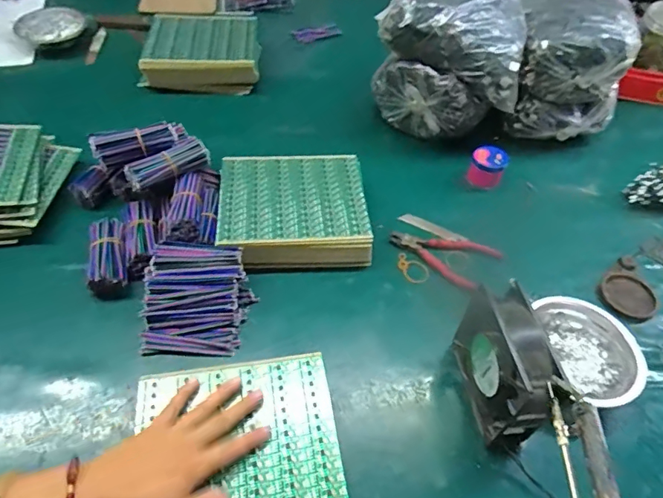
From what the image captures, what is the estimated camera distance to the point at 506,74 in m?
0.651

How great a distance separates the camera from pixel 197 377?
0.488 metres

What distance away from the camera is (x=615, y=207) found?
693 millimetres

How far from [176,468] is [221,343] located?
14.8cm

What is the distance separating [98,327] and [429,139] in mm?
559

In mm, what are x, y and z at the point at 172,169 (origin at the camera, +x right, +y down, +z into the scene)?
(-205, -102, 589)

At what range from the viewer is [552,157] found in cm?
78.3

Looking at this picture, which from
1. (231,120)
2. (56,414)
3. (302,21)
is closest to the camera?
(56,414)

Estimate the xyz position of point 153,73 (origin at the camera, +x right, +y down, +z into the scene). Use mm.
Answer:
(-315, -311, 808)

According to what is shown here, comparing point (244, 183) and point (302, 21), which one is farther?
point (302, 21)

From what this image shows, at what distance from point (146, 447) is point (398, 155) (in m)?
0.568

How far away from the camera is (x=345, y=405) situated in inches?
19.07

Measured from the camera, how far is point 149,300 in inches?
20.33

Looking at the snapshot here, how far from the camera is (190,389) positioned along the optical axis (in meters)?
0.477

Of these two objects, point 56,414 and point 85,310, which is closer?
point 56,414

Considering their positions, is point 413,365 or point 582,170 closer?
point 413,365

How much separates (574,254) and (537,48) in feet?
1.001

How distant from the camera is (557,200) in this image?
27.87 inches

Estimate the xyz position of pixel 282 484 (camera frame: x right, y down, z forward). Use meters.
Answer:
(-0.045, 0.219, 0.426)

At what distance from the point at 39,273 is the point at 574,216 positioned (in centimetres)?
74.1

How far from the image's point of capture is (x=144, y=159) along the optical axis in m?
0.588

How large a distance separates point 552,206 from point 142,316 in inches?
23.51

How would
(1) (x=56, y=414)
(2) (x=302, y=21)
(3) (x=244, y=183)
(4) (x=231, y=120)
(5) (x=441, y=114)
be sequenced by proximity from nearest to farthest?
1. (1) (x=56, y=414)
2. (3) (x=244, y=183)
3. (5) (x=441, y=114)
4. (4) (x=231, y=120)
5. (2) (x=302, y=21)
